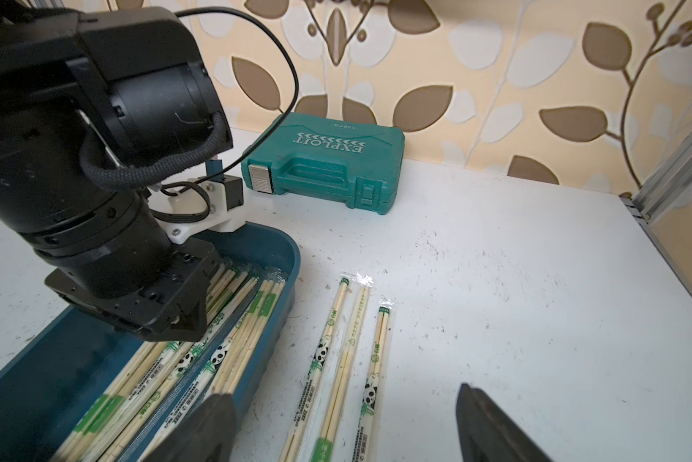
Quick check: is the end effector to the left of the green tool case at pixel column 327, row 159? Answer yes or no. No.
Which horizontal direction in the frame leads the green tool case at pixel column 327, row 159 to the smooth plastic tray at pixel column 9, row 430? Left.
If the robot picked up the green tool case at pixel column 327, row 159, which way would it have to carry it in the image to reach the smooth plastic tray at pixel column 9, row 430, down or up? Down.
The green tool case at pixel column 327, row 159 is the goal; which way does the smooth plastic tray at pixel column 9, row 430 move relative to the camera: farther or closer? Farther.
